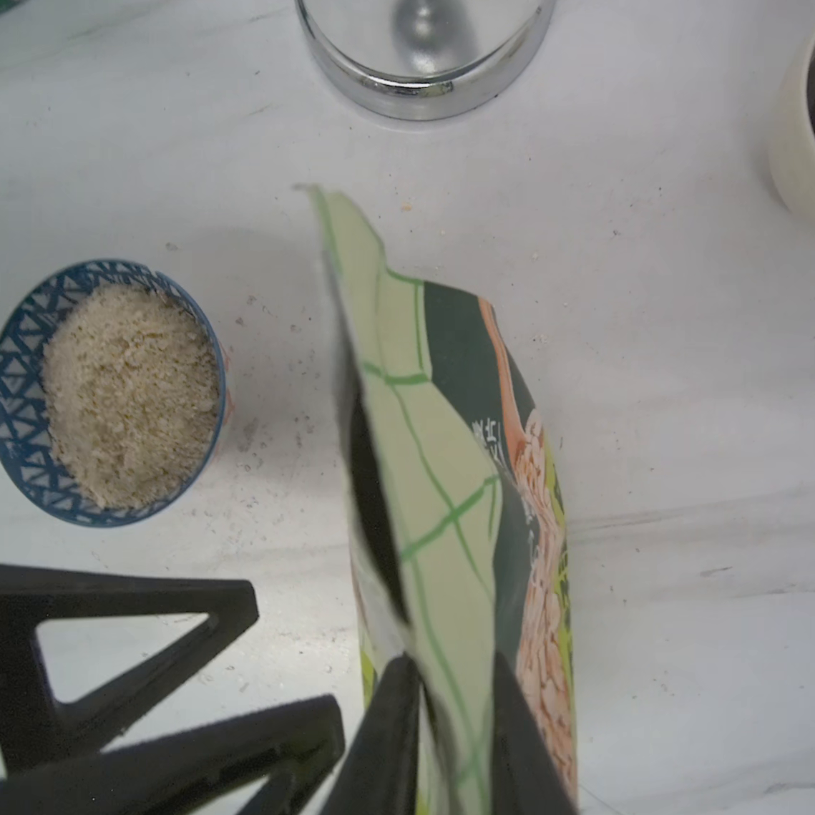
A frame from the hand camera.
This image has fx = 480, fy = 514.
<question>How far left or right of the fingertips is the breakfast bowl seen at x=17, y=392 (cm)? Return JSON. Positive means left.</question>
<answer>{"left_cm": 20.9}</answer>
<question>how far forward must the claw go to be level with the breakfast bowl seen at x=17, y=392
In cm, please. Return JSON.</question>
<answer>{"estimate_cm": 14.5}</answer>
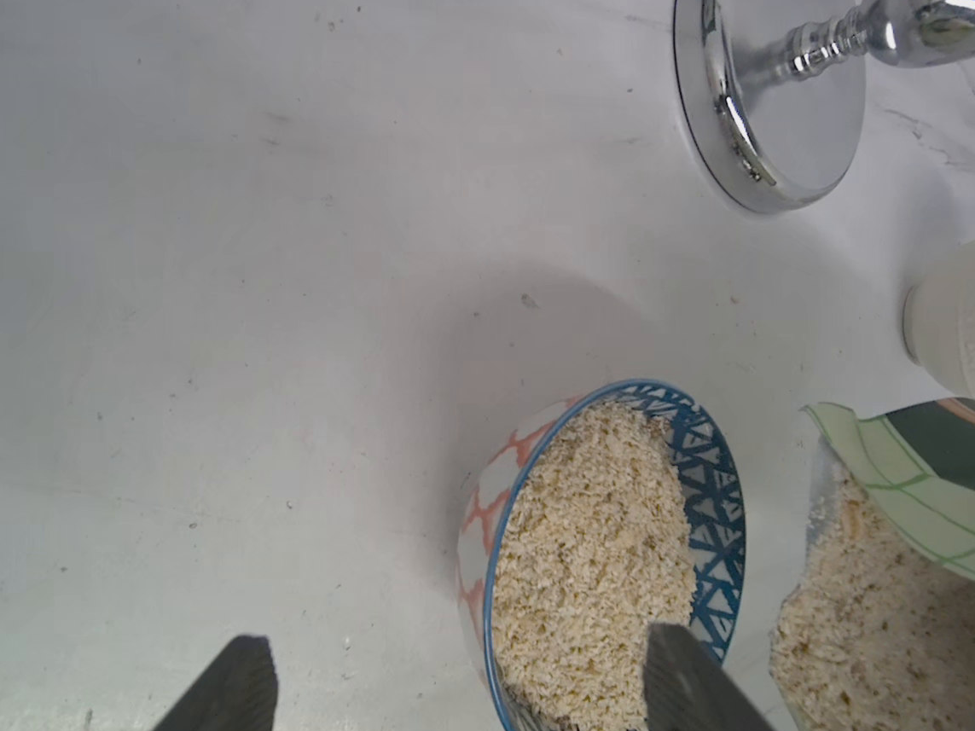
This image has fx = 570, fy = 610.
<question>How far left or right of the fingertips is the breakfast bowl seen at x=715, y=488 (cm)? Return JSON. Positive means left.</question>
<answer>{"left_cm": -10.4}</answer>
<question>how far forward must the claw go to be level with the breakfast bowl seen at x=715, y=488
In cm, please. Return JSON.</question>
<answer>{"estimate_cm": 10.0}</answer>
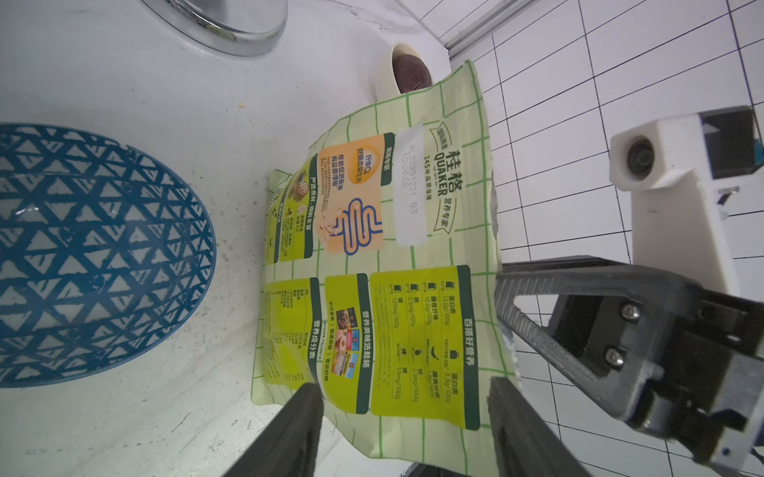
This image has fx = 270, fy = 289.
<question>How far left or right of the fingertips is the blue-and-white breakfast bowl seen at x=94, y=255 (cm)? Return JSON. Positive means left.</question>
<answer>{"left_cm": 18.9}</answer>
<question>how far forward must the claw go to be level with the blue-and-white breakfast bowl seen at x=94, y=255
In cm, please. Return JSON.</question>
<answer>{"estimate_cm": 8.5}</answer>
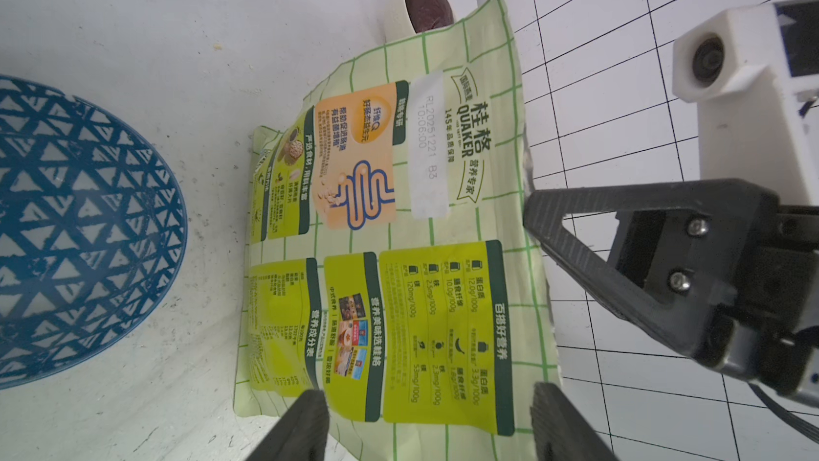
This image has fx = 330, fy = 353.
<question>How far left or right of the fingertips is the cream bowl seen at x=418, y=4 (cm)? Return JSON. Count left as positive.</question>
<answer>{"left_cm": -0.7}</answer>
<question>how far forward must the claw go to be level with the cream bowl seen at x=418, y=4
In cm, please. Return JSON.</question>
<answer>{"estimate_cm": 36.2}</answer>
